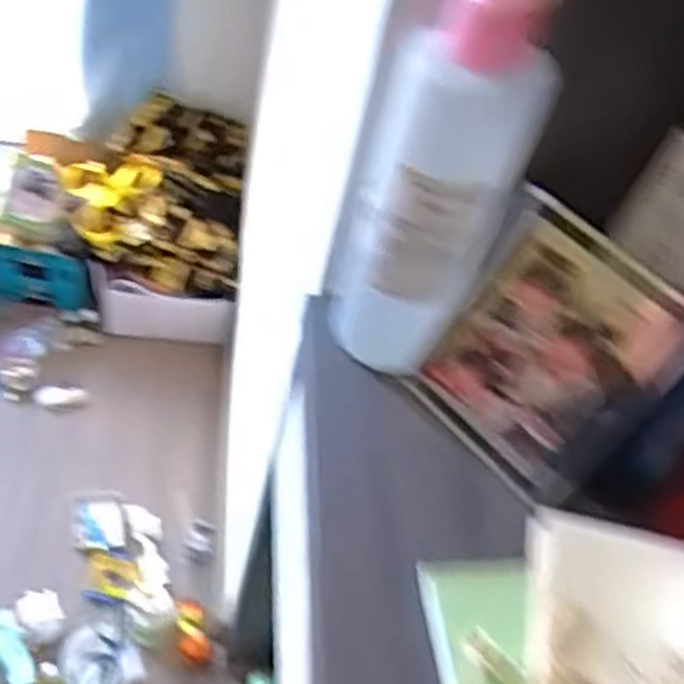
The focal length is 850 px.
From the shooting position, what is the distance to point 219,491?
138.8cm

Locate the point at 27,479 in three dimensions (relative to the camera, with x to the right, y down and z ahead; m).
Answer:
(-0.522, 0.230, 1.356)

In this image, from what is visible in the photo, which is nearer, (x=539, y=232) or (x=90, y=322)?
(x=539, y=232)

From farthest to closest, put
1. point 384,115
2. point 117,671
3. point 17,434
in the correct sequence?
point 17,434
point 117,671
point 384,115

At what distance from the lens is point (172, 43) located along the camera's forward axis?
1607 millimetres

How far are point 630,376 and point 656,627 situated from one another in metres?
0.140

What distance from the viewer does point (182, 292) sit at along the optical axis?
4.785ft

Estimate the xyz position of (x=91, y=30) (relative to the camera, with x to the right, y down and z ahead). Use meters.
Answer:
(-0.488, -0.607, 1.616)

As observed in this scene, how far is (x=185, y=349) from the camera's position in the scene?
153.0 cm

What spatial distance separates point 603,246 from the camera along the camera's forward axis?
0.523m

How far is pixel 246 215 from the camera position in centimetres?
155.9

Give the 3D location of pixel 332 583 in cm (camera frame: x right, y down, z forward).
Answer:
(-1.0, 20.5, 72.5)

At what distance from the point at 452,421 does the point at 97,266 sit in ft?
3.152

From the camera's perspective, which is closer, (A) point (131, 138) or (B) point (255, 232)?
(A) point (131, 138)

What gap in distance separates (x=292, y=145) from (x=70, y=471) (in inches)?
26.45

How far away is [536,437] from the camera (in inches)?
22.54

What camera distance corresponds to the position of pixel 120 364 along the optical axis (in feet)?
4.811

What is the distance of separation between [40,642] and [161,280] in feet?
2.026

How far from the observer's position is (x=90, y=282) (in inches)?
56.25

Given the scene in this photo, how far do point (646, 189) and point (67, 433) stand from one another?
3.629 feet

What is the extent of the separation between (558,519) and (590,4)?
298 millimetres

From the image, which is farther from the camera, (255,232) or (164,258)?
(255,232)

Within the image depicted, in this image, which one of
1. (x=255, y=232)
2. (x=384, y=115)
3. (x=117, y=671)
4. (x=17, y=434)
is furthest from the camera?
(x=255, y=232)
